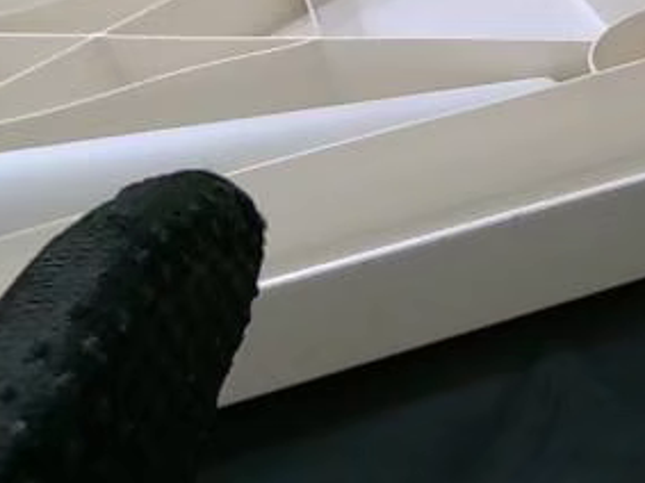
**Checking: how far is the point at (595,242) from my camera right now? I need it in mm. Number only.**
213

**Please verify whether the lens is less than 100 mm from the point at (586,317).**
no

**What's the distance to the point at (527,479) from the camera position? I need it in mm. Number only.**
200

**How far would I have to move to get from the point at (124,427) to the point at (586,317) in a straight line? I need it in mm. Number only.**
171

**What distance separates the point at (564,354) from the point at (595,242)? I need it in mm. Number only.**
28

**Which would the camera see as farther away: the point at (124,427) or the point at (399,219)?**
point at (399,219)

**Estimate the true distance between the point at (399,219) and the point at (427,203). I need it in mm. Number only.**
8

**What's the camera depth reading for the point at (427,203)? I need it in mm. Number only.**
247

